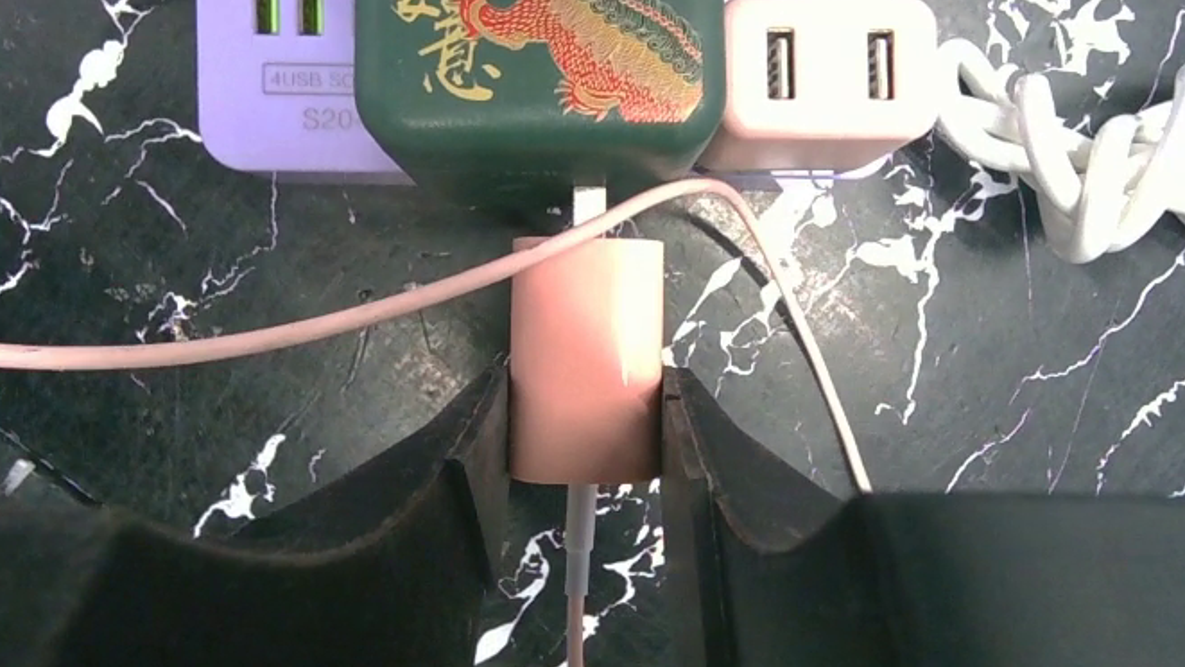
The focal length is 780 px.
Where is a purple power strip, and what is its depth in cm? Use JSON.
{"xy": [280, 121], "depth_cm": 16.3}
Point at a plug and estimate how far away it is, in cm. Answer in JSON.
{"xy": [834, 81], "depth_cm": 13.5}
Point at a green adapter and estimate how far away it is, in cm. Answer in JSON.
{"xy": [538, 13], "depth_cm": 11.4}
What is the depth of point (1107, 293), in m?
0.223
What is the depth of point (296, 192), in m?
0.202
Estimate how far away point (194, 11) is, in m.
0.197
